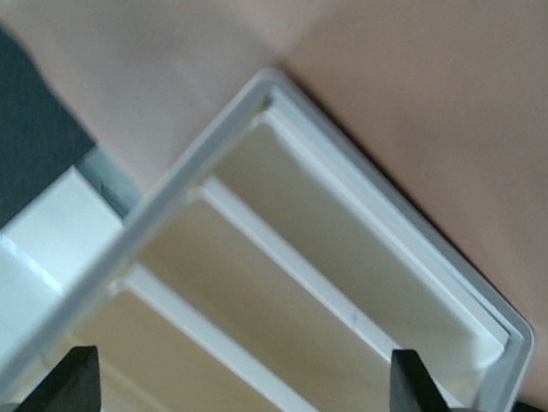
is the spot at pixel (408, 88) nearer to camera compared to the spot at pixel (437, 8) -> No
Any idea how far the spot at pixel (238, 371) is from the spot at pixel (268, 126)? Round it. -> 15 cm
The spot at pixel (69, 383) is how far from the camera? Round it. -> 13 cm
Which of the two, the spot at pixel (282, 155) or the spot at pixel (161, 209), is further from the camera? -> The spot at pixel (282, 155)
is the camera less than 20 cm away from the spot at pixel (268, 126) -> No
i need the depth for the spot at pixel (238, 371)
Round it. -> 28 cm
